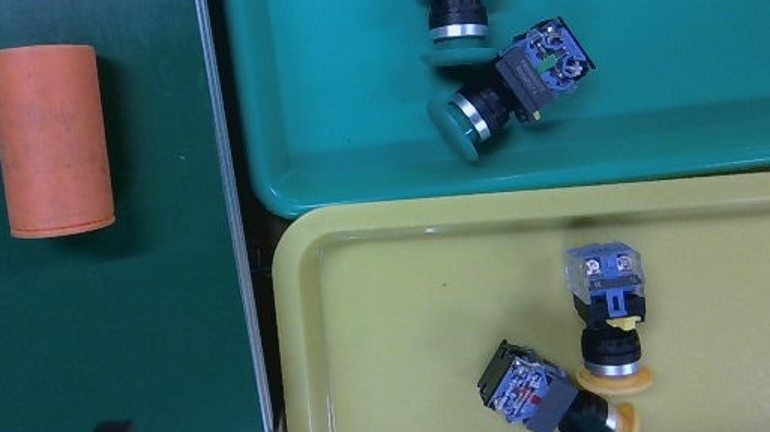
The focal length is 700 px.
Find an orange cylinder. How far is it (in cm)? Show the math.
Pixel: (44, 86)
Edges: (39, 46), (63, 235)
Size in pixels = sqrt((63 - 39)^2 + (235 - 46)^2) = 191 px
Real size ≈ 8.1 cm
Distance from the camera = focal length * real size / size in pixels = 700 * 8.1 / 191 = 29.7 cm
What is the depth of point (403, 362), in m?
0.40
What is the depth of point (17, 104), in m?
0.29
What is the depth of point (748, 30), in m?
0.36
